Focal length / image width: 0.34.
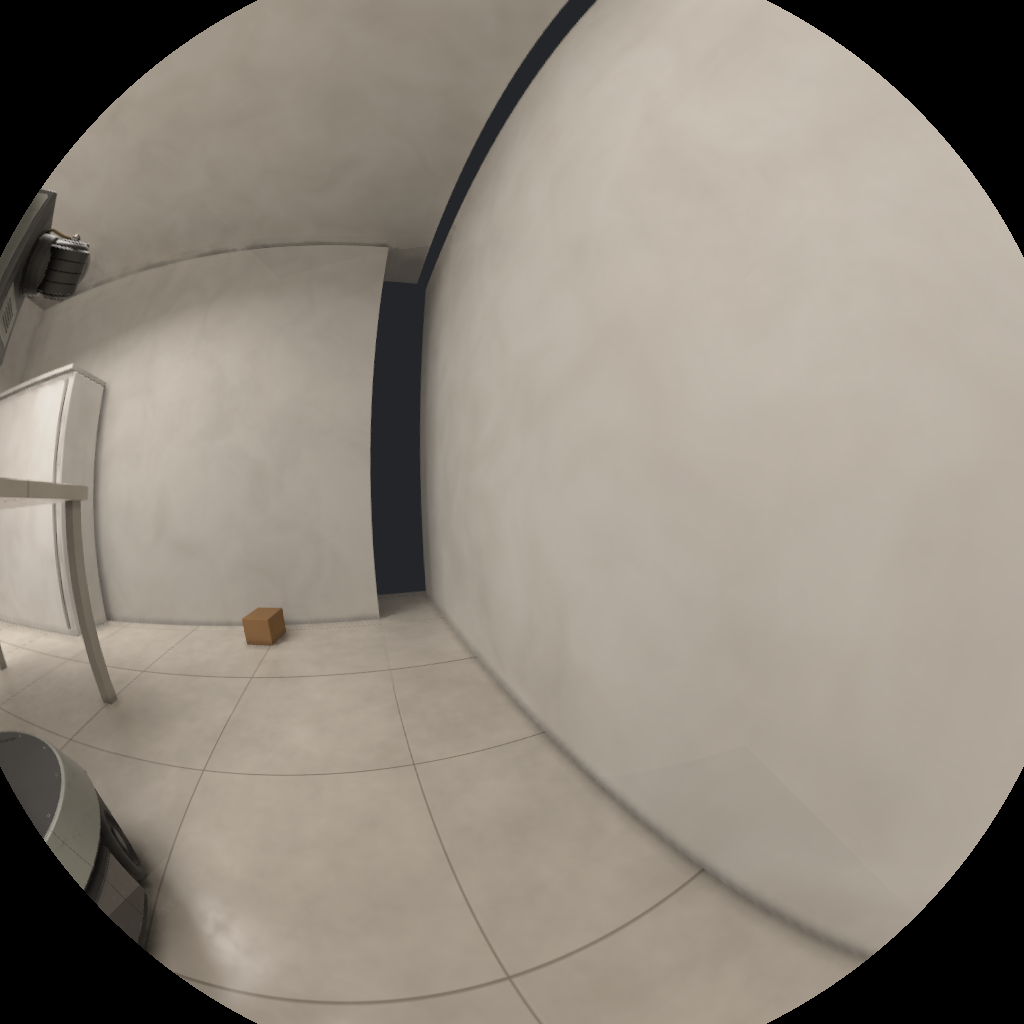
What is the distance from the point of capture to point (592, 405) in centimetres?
63.2

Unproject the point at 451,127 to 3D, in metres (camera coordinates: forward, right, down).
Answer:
(0.914, -0.301, -1.911)

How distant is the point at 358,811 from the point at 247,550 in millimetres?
1633

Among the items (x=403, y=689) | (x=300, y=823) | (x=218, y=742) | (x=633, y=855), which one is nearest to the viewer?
(x=633, y=855)

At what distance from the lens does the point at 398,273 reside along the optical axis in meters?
2.21

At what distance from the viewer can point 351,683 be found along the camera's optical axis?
1.09 meters

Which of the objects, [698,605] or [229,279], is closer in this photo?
[698,605]

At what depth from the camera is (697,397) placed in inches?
16.20

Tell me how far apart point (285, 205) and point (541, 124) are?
1.67 meters

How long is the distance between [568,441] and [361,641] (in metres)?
1.42

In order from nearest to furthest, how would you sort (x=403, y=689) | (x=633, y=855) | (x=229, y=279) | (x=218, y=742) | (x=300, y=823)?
(x=633, y=855) < (x=300, y=823) < (x=218, y=742) < (x=403, y=689) < (x=229, y=279)

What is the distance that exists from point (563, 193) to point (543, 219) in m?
0.11

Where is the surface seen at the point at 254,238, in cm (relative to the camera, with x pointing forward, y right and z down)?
(134.2, -176.2, -187.2)

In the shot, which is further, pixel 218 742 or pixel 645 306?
pixel 218 742

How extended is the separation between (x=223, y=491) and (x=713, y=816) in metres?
2.36

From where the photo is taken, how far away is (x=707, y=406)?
398mm

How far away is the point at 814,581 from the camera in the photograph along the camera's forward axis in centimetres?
26.9

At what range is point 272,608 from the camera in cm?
149.8

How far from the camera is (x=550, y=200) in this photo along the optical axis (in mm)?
676

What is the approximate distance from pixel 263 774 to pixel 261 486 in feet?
5.08

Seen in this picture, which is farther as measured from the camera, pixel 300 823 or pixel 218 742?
pixel 218 742

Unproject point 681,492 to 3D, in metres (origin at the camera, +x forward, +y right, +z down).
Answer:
(0.454, 0.243, -0.028)

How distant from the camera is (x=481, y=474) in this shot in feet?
4.03
